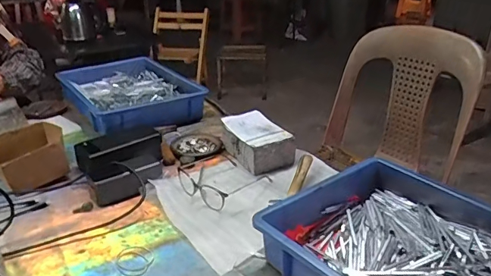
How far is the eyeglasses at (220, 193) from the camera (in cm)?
82.3
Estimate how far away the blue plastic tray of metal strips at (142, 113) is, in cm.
118.8
